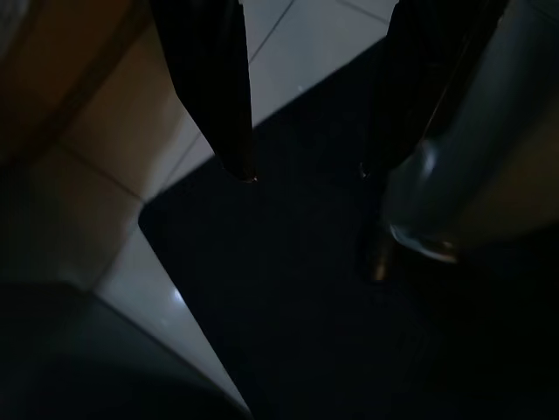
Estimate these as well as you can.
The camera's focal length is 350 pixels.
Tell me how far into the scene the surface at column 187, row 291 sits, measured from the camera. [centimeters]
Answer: ~69.2 cm.
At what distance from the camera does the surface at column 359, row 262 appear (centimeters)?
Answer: ~62.7 cm.
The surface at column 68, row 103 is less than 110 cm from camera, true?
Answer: Yes.
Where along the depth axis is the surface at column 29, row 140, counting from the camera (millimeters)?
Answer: ~853 mm.
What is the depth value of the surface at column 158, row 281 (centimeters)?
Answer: ~72.3 cm.
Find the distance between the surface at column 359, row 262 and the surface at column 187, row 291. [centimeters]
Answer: ~34.0 cm.
